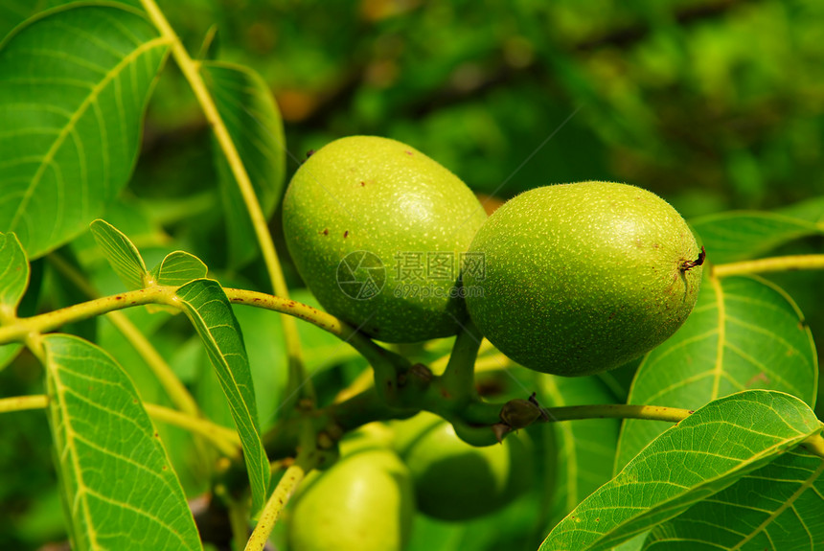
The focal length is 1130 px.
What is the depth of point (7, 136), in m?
0.280
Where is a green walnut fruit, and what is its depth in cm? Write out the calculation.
Position in the image: (583, 276)
Endpoints: (468, 297), (703, 255)
Size in pixels = √((703 - 468)² + (297 - 255)²) = 239 px
True size ≈ 4.9 cm
Distance from the camera = focal length · true size / size in pixels = 1130 · 4.9 / 239 = 23.2 cm
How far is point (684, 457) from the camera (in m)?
0.217
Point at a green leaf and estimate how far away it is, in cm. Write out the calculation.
Position in the image: (230, 372)
Endpoints: (201, 280), (263, 504)
Size in pixels = √((263 - 201)² + (504 - 280)²) = 232 px
True size ≈ 4.6 cm
Distance from the camera = focal length · true size / size in pixels = 1130 · 4.6 / 232 = 22.4 cm
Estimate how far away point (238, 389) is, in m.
0.222
